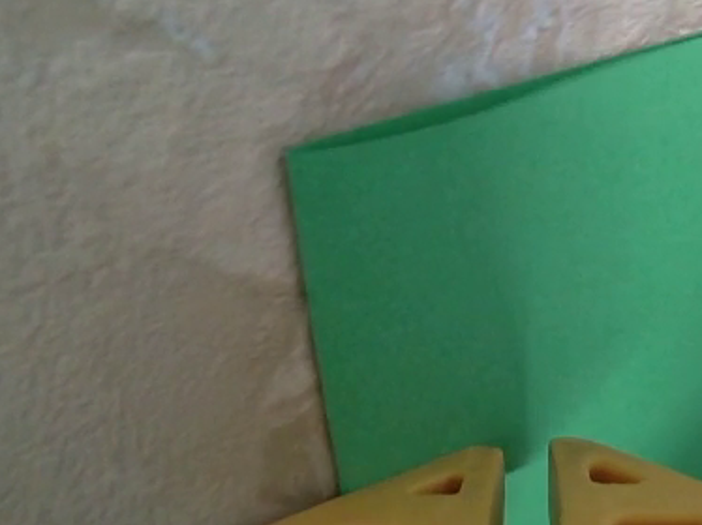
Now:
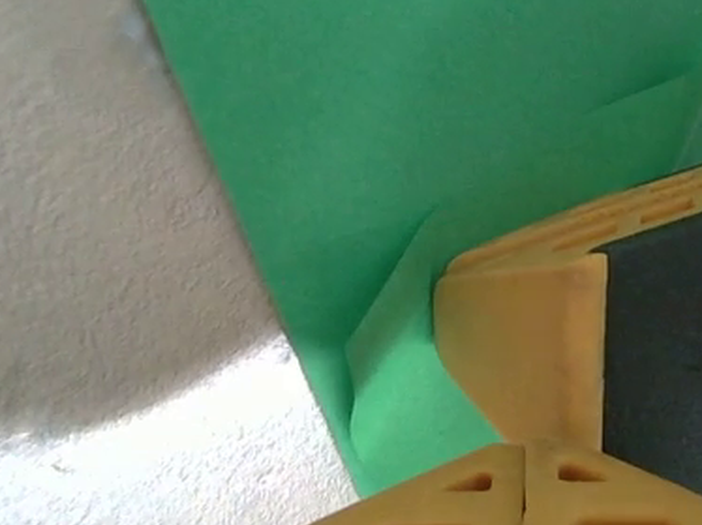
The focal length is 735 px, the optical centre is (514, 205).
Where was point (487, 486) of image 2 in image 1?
on the gripper
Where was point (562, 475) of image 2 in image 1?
on the gripper
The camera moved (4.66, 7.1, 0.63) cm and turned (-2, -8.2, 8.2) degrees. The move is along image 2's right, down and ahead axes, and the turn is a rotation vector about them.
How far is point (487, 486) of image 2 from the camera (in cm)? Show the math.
In image 1: it moves with the camera, so can't triangulate
Depth by eye ≈ 8.0 cm
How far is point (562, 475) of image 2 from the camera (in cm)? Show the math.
In image 1: it moves with the camera, so can't triangulate
Depth by eye ≈ 8.2 cm
